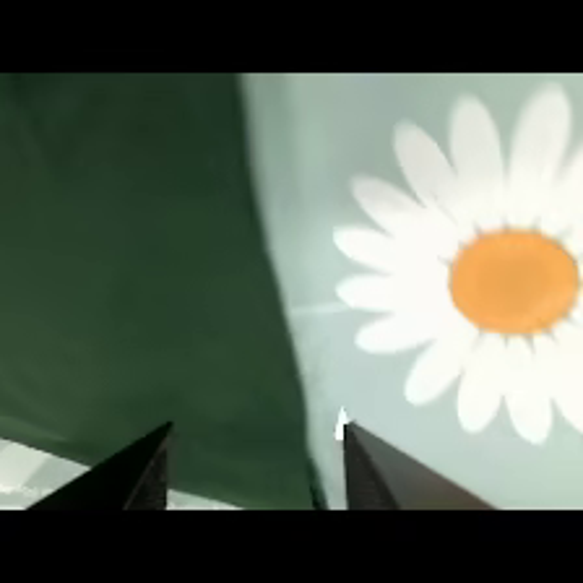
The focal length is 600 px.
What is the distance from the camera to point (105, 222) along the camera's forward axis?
0.862 feet

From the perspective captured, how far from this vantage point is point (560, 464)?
208mm

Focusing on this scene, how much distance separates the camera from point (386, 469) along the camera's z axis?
6.10 inches

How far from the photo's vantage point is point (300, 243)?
21.8cm

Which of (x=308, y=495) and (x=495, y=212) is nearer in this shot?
(x=495, y=212)

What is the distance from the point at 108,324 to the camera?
0.967 feet

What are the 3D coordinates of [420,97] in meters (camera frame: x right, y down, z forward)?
(0.049, -0.067, 0.175)

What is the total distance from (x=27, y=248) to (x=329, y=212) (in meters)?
0.17

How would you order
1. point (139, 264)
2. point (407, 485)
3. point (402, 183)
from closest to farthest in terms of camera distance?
point (407, 485), point (402, 183), point (139, 264)

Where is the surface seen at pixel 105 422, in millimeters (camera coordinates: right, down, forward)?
(-81, 54, 330)

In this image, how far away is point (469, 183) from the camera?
0.18 meters

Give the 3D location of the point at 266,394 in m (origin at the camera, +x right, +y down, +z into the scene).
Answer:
(0.006, 0.031, 0.263)

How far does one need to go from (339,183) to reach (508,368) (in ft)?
0.27

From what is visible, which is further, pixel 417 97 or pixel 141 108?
pixel 141 108

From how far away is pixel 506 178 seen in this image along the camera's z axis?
17.2 centimetres

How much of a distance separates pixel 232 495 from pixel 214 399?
0.06 meters

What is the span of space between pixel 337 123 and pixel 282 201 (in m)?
0.04

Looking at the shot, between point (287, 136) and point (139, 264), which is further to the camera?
point (139, 264)

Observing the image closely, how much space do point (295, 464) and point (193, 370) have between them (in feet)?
0.21

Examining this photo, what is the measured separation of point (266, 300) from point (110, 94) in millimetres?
101

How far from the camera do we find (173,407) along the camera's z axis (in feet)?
0.98

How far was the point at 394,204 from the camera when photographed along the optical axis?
0.19 m

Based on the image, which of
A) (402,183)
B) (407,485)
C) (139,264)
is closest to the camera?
(407,485)
